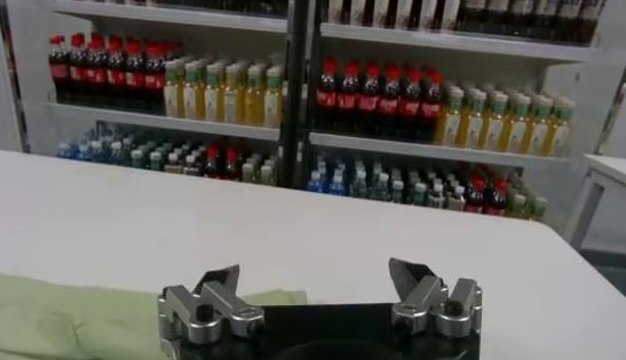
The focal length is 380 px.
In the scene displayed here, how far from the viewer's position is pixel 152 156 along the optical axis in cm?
140.9

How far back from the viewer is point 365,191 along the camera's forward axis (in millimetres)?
1381

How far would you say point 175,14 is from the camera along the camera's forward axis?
122.8cm

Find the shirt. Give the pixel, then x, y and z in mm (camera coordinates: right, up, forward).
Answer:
[30, 330], at (-241, -129, 311)

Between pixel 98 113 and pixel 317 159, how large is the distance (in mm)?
830

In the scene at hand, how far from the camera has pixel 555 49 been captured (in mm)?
1192

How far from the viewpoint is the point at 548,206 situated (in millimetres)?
1399

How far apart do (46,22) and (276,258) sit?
172.2 cm

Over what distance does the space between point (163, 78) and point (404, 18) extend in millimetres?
856

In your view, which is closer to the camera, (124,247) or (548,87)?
(124,247)

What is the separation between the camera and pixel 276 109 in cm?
132.5

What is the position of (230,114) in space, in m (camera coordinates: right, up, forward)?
(-0.296, 0.233, 1.344)

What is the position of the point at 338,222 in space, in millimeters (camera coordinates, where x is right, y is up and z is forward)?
(37, -62, 551)

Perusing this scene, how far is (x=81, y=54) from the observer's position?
51.98 inches

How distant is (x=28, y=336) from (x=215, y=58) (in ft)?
4.633

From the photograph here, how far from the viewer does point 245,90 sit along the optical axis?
4.402 ft

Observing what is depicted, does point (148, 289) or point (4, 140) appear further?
point (4, 140)

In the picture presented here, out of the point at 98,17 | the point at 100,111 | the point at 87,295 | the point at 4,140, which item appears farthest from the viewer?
the point at 4,140
